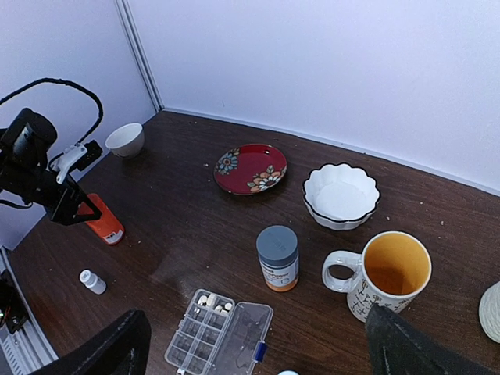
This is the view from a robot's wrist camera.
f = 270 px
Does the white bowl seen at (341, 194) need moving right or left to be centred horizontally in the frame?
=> left
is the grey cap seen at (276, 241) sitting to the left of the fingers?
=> no
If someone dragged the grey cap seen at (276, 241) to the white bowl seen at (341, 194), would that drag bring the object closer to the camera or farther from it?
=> farther
